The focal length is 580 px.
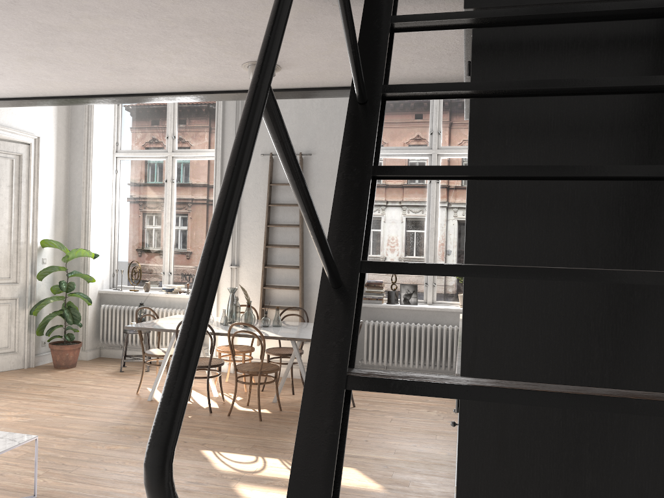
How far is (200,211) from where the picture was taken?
7990mm

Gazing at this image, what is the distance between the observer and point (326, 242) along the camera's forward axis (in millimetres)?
1032

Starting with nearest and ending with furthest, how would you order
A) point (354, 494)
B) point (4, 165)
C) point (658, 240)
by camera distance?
1. point (658, 240)
2. point (354, 494)
3. point (4, 165)

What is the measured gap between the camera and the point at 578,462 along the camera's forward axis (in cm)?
156

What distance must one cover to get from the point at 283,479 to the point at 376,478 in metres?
0.66

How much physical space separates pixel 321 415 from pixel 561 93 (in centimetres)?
94

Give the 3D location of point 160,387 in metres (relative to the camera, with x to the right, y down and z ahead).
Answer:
(-1.94, 1.51, 6.49)

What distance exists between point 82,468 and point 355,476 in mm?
1954

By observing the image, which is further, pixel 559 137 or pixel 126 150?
pixel 126 150

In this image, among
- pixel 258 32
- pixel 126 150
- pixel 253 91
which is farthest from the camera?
pixel 126 150

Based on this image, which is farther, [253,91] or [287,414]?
[287,414]

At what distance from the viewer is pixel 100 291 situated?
800cm

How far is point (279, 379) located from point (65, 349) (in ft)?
8.91

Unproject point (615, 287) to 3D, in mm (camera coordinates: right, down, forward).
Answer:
(759, 90, 1541)

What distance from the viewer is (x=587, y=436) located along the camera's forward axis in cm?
156

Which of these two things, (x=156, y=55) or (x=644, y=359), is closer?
(x=644, y=359)

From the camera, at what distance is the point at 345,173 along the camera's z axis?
51.3 inches

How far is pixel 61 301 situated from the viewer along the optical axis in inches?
308

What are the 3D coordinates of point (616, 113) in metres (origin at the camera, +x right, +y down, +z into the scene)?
(0.76, -0.38, 1.54)

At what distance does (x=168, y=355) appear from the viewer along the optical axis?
5.87 metres

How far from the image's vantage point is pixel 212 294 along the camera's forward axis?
57 cm

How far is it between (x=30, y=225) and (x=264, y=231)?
2946mm

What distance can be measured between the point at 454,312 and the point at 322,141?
8.67 ft
